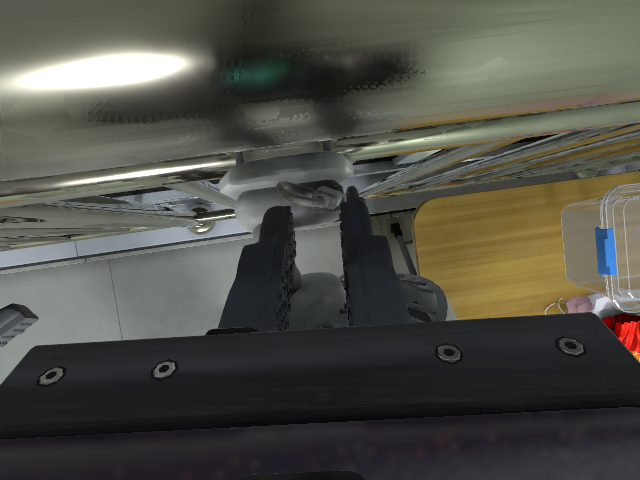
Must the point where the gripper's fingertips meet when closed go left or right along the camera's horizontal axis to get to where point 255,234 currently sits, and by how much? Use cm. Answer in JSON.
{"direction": "left", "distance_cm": 3.1}

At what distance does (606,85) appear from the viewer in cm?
8.9

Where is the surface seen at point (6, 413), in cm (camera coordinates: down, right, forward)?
(2.9, -5.2, 6.6)

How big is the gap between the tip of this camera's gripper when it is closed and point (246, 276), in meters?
0.053

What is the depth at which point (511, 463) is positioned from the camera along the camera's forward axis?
0.170 feet

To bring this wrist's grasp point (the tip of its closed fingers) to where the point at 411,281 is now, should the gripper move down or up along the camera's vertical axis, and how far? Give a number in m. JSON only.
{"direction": "down", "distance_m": 0.026}

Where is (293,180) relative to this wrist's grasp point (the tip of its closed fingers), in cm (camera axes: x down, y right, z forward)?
(-2.1, -1.1, 1.9)

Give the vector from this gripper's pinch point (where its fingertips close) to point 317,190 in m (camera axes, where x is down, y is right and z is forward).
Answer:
(-0.015, 0.000, 0.008)

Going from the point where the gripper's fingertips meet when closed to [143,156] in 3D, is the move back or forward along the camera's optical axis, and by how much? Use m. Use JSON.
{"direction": "back", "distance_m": 0.076}

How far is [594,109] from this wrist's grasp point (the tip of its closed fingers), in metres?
0.202

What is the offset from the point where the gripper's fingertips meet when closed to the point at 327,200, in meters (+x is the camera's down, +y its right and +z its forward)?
(-0.010, 0.004, 0.002)

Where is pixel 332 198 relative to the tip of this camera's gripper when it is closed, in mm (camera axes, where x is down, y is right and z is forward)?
(-12, 6, 6)

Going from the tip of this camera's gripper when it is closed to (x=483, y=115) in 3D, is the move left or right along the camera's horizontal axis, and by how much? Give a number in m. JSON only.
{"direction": "right", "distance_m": 0.040}

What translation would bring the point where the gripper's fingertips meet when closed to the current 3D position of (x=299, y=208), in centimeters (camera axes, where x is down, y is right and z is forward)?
(-0.9, -0.9, 3.2)

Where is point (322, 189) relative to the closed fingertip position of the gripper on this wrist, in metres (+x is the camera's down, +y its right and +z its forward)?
(-0.016, 0.002, 0.011)

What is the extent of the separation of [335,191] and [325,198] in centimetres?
1.6

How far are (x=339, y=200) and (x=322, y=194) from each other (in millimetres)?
11

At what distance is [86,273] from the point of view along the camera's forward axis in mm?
1143

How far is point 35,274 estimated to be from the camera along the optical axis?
3.711 ft
